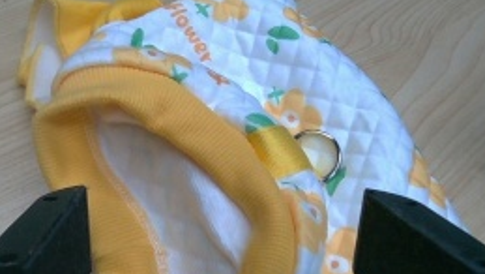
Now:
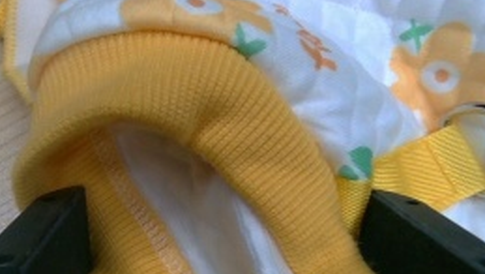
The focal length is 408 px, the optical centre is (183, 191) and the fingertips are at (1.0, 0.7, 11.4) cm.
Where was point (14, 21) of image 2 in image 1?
[33, 73]
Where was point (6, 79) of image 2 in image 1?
[25, 107]
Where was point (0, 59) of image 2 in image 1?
[20, 96]
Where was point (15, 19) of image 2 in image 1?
[35, 72]
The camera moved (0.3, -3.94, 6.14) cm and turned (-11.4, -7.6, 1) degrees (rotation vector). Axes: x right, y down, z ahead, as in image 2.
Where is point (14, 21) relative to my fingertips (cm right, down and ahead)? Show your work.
In image 1: (33, 73)
Lens distortion: small
With the camera's turn undone = (33, 73) rotated by (11.4, 7.6, -1) degrees = (80, -12)
Parallax in x = 80 − 14 = 66 px
Pixels from centre = 80 − 183 = -103 px
Depth = (focal length × move right − pixels from centre × move ahead) ÷ parallax = (408 × 0.3 − (-103) × 6.14) ÷ 66 = (122.4 − (-632.42)) ÷ 66 = 754.82 ÷ 66 = 11.4 cm
Right of the camera = (x − centre x) × depth ÷ focal length = (14 − 183) × 11.4 ÷ 408 = -4.7 cm
Down from the camera = (y − centre y) × depth ÷ focal length = (21 − 191) × 11.4 ÷ 408 = -4.8 cm
Offset = (right, down, depth) − fingertips = (-4.7, -4.8, 11.4) − (1.0, 0.7, 11.4) = (-5.7, -5.5, 0.0) cm
Between the fingers? no
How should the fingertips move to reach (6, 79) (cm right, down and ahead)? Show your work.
In image 1: (25, 107)
Lens distortion: small
With the camera's turn undone = (25, 107) rotated by (11.4, 7.6, -1) degrees = (75, 26)
Parallax in x = 75 − 6 = 69 px
Pixels from centre = 75 − 183 = -108 px
Depth = (focal length × move right − pixels from centre × move ahead) ÷ parallax = (408 × 0.3 − (-108) × 6.14) ÷ 69 = (122.4 − (-663.12)) ÷ 69 = 785.52 ÷ 69 = 11.4 cm
Right of the camera = (x − centre x) × depth ÷ focal length = (6 − 183) × 11.4 ÷ 408 = -4.9 cm
Down from the camera = (y − centre y) × depth ÷ focal length = (79 − 191) × 11.4 ÷ 408 = -3.1 cm
Offset = (right, down, depth) − fingertips = (-4.9, -3.1, 11.4) − (1.0, 0.7, 11.4) = (-5.9, -3.8, 0.0) cm
Between the fingers? no
